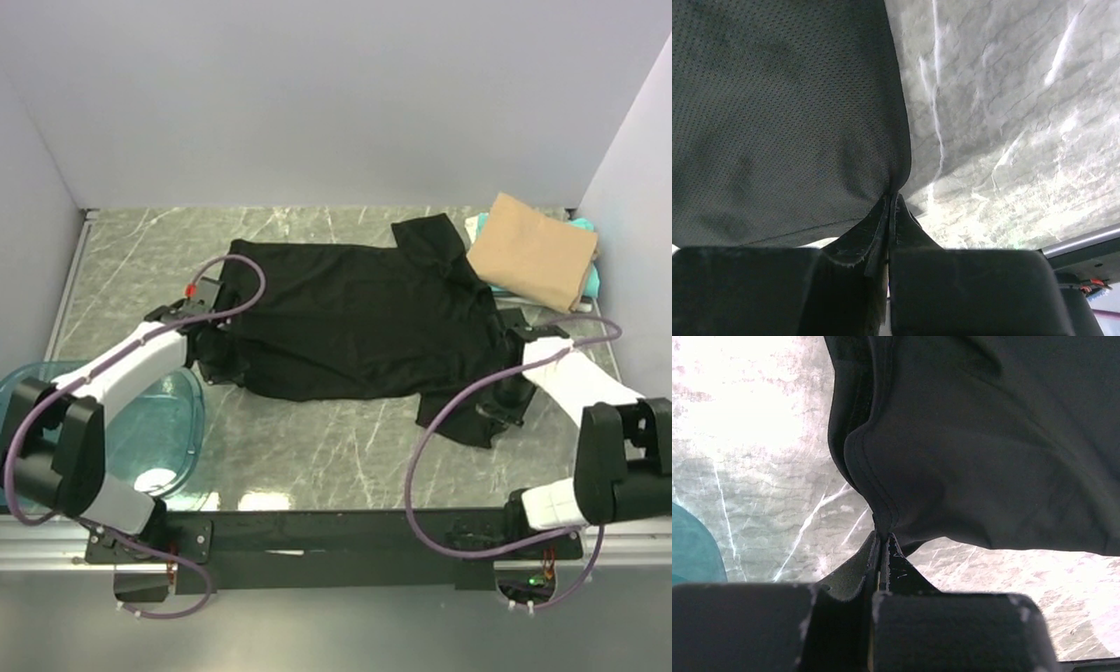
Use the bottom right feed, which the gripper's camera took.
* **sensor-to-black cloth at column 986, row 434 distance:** 177 millimeters
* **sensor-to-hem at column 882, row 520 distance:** 187 millimeters
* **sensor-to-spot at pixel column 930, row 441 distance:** 173 millimeters
